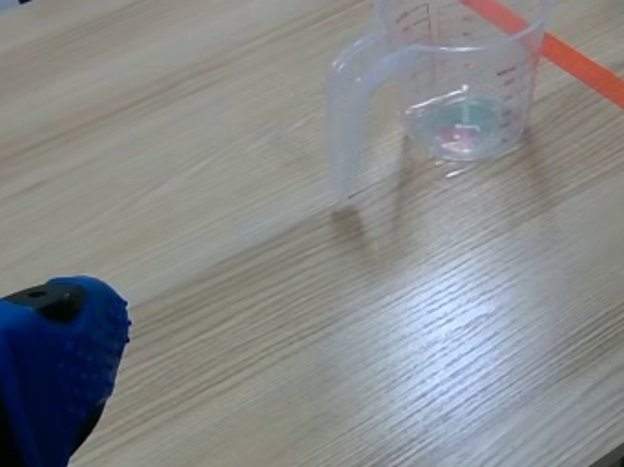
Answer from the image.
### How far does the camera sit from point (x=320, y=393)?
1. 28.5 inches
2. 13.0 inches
2

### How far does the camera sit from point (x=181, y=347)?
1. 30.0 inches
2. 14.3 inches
2

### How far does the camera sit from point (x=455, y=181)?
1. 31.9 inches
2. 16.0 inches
2

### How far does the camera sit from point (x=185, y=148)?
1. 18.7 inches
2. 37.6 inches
1

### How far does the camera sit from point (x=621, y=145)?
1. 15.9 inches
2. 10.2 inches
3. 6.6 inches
1

